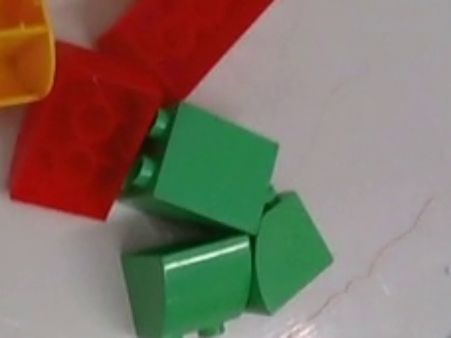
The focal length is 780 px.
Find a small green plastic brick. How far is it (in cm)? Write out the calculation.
Position in the image: (186, 289)
Edge pixels: (131, 304), (250, 285)
Size in pixels = sqrt((250 - 131)^2 + (304 - 285)^2) = 121 px
Physical size ≈ 3.9 cm
Distance = focal length * physical size / size in pixels = 780 * 3.9 / 121 = 25.1 cm
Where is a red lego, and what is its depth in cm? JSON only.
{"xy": [190, 16], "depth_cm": 25.5}
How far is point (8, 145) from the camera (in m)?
0.24
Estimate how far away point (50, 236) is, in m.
0.25
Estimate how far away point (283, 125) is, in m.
0.29
